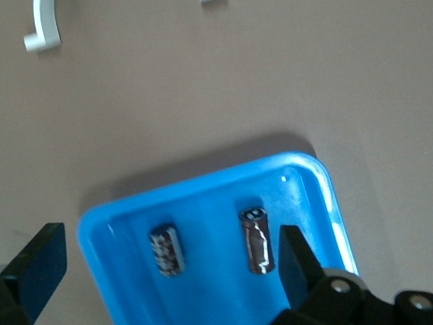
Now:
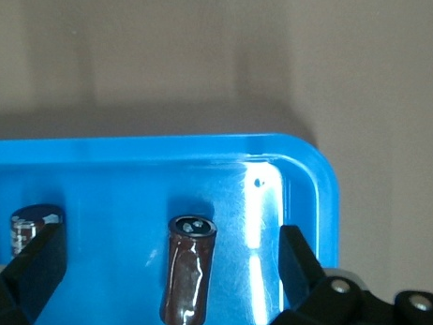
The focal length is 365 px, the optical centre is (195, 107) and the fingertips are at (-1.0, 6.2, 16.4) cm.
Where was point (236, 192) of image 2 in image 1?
[272, 187]
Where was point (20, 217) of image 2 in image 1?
[153, 234]
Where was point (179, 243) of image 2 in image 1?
[247, 225]
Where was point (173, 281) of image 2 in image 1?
[250, 248]
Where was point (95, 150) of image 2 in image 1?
[185, 187]
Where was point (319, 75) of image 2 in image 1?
[302, 108]
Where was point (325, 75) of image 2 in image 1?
[306, 107]
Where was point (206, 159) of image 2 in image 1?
[250, 176]
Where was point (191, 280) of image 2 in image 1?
[260, 244]
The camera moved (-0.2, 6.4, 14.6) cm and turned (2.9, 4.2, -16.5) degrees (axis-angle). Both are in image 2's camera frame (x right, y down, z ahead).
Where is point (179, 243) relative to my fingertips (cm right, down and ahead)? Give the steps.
In image 1: (247, 225)
Lens distortion: small
With the camera's turn undone = (247, 225) rotated by (-2.9, -4.2, 16.5) degrees = (182, 251)
Shift in y = 251 - 243 = 8 px, too small to triangulate
Depth by eye ≈ 20.5 cm
Right of the camera = (x - centre x) × depth / focal length = (179 - 195) × 20.5 / 365 = -0.9 cm
Down from the camera = (y - centre y) × depth / focal length = (243 - 107) × 20.5 / 365 = 7.6 cm
From the fingertips = (right, down, depth) - fingertips = (-0.9, 7.6, 20.5) - (-1.0, 6.2, 16.4) = (0.1, 1.4, 4.1) cm
Between the fingers? no
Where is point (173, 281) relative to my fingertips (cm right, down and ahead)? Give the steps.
In image 1: (250, 248)
Lens distortion: small
With the camera's turn undone = (250, 248) rotated by (-2.9, -4.2, 16.5) degrees = (179, 275)
Shift in x = 179 - 173 = 6 px, too small to triangulate
Depth by eye ≈ 20.9 cm
Right of the camera = (x - centre x) × depth / focal length = (173 - 195) × 20.9 / 365 = -1.3 cm
Down from the camera = (y - centre y) × depth / focal length = (281 - 107) × 20.9 / 365 = 10.0 cm
From the fingertips = (right, down, depth) - fingertips = (-1.3, 10.0, 20.9) - (-1.0, 6.2, 16.4) = (-0.3, 3.8, 4.5) cm
Between the fingers? no
